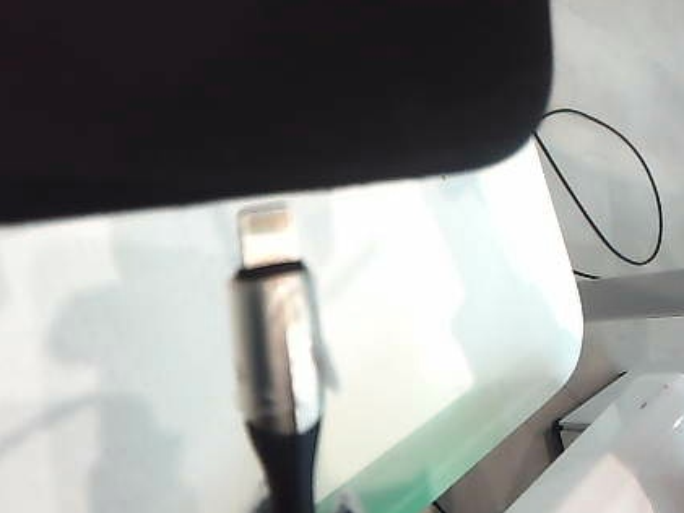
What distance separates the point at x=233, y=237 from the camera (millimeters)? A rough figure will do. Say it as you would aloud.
two hundred ninety-eight millimetres
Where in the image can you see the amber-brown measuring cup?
amber-brown measuring cup not visible
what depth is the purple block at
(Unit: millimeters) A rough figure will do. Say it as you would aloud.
no purple block in this image
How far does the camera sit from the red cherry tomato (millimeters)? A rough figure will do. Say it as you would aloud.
can't see any red cherry tomato
